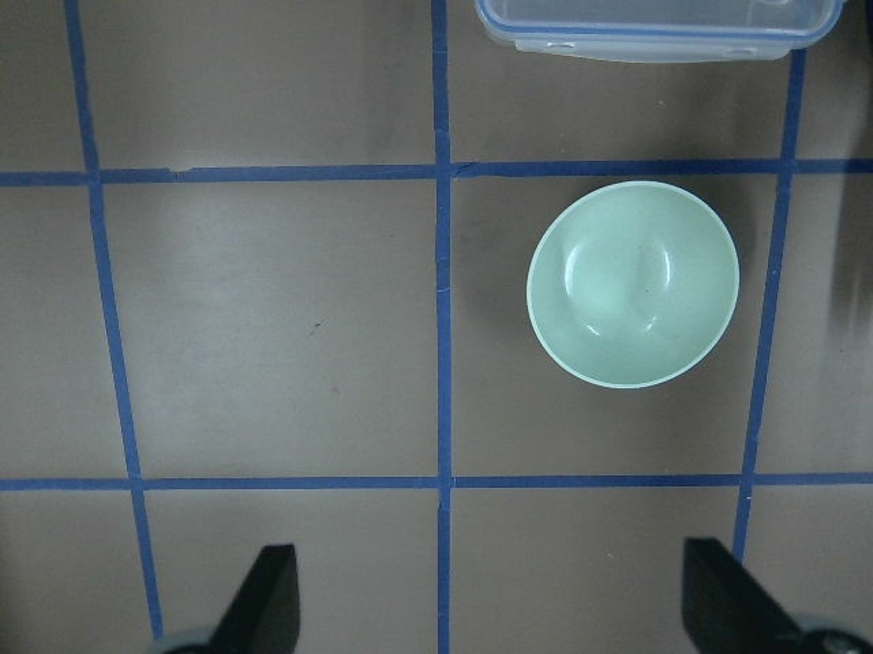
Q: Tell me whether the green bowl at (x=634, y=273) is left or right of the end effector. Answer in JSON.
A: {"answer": "right"}
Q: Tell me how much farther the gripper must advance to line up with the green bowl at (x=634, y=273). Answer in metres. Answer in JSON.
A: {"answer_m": 0.304}
